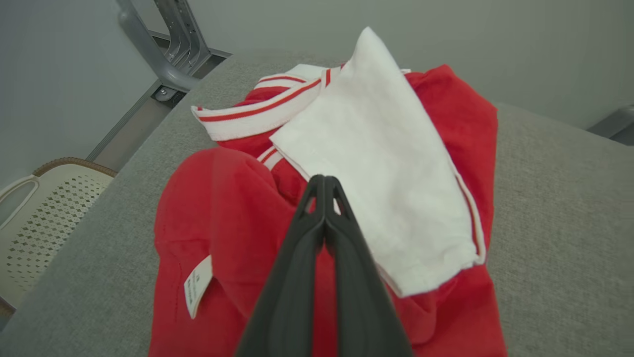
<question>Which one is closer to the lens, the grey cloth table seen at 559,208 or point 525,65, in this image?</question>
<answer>grey cloth table seen at 559,208</answer>
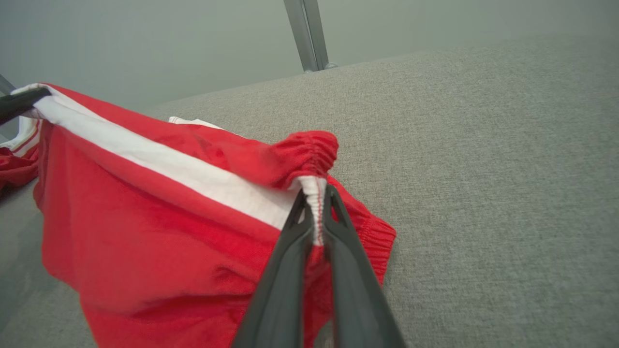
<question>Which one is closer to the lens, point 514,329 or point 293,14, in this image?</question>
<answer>point 514,329</answer>
